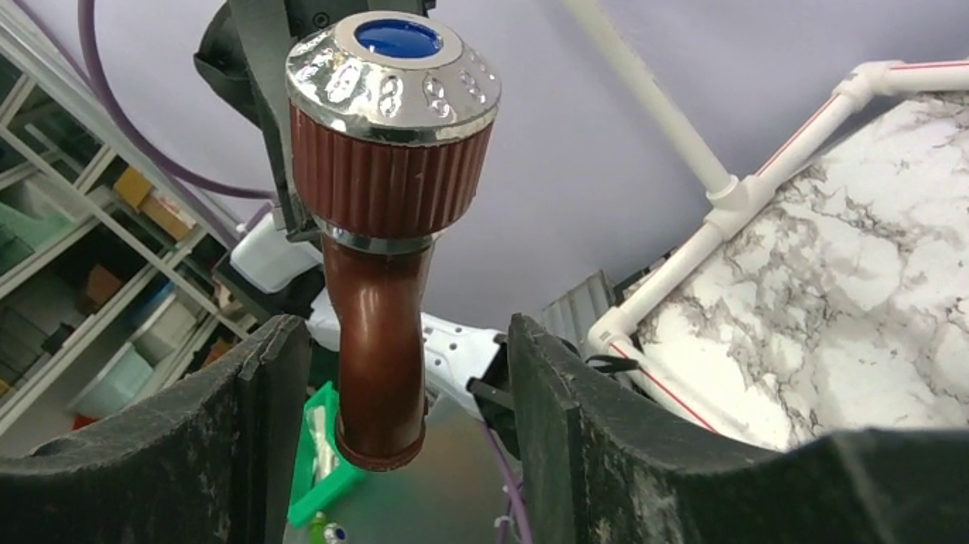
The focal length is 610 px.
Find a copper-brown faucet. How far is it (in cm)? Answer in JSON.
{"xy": [393, 91], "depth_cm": 9.9}
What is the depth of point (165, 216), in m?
2.561
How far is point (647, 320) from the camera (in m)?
0.634
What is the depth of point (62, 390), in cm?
242.8
